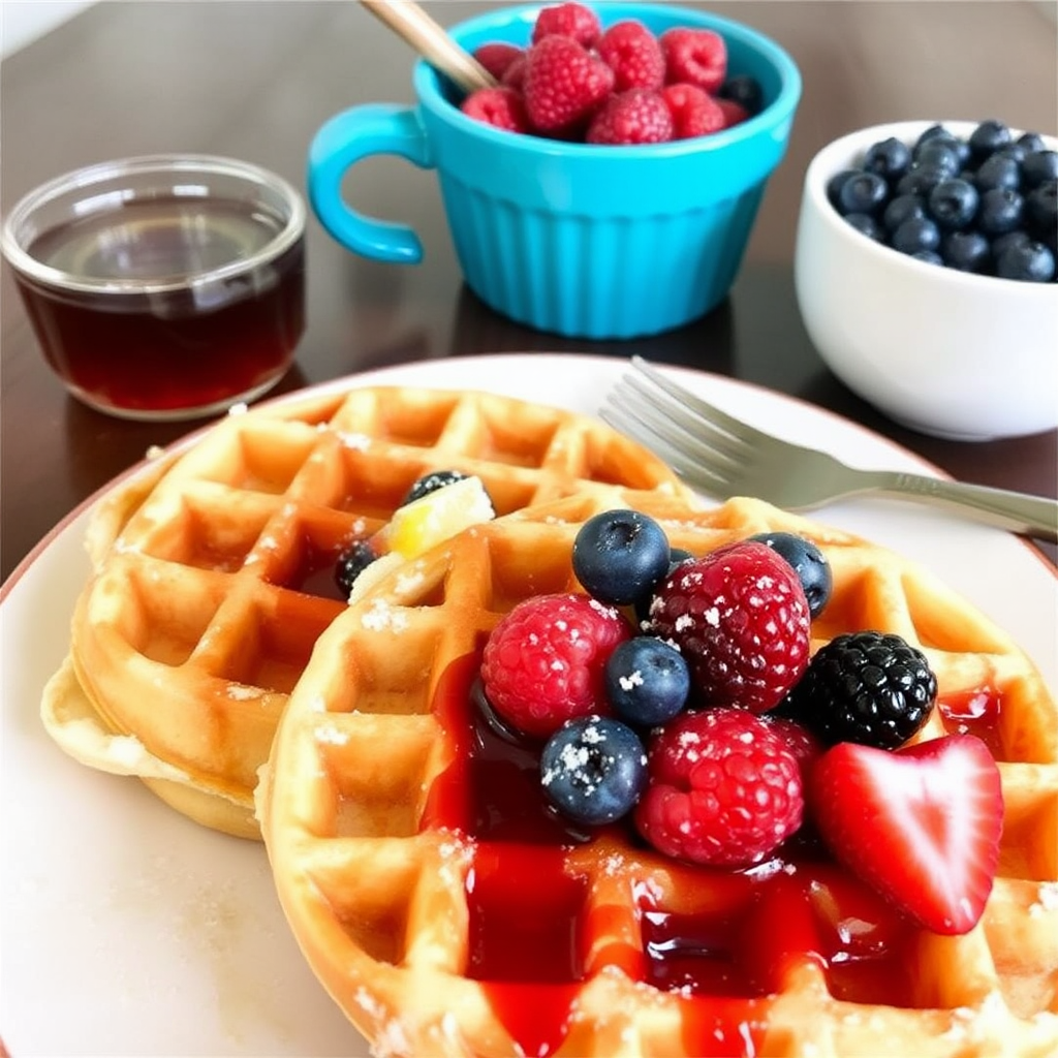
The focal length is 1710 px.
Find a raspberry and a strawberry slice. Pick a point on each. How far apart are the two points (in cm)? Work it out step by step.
Raspberry: at (720, 789), depth: about 22.0 cm
Strawberry slice: at (916, 823), depth: about 22.4 cm
Gap across the image: about 2.7 cm
Depth gap = 22.4 - 22.0 = 0.4 cm
Distance = sqrt(gap across the image^2 + depth gap^2) = sqrt(2.7^2 + 0.4^2) = 2.7 cm
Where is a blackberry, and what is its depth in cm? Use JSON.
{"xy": [865, 691], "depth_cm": 23.6}
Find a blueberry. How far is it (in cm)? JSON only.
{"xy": [593, 769], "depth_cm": 22.5}
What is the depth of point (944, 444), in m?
0.373
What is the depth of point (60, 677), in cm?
28.5
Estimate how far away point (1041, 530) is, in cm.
32.2
